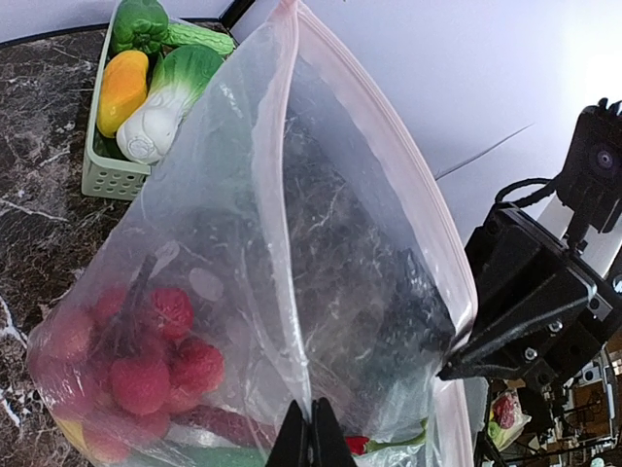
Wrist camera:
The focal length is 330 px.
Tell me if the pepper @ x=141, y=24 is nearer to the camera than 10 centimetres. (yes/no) no
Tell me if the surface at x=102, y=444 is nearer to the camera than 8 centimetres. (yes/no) no
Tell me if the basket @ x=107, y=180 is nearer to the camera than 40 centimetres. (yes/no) yes
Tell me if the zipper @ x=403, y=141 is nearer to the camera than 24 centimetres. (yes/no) yes
